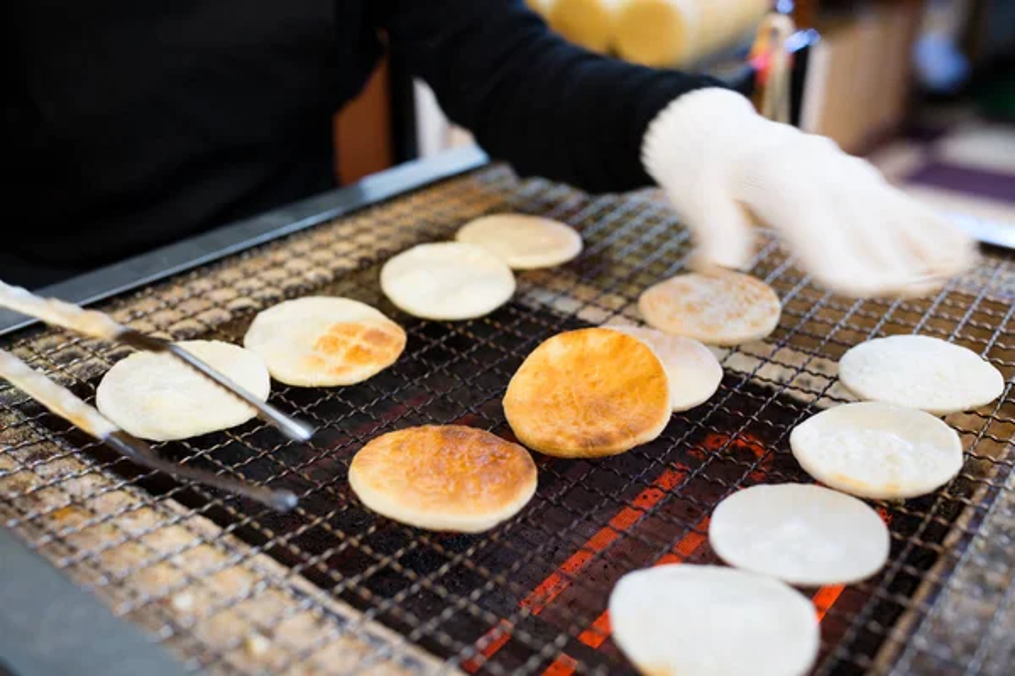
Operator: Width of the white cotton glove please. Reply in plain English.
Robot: Somewhere near 85 millimetres.
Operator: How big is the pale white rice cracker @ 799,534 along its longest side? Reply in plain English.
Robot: around 84 millimetres
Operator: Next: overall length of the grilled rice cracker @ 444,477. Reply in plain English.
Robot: I'd say 92 millimetres.
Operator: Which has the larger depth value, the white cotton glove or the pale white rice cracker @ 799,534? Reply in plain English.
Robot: Farther: the white cotton glove
